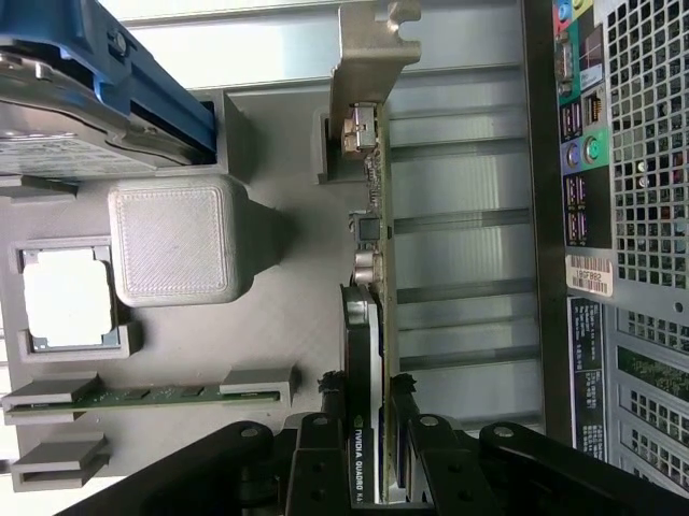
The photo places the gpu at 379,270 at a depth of 15.4 centimeters.
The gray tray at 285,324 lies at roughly 23.8 centimeters from the camera.
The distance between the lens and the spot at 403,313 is 24.3 centimeters.
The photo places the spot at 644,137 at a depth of 16.2 centimeters.
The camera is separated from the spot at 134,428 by 23.9 centimeters.
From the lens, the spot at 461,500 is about 7.5 centimeters away.
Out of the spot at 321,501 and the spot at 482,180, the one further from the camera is the spot at 482,180.
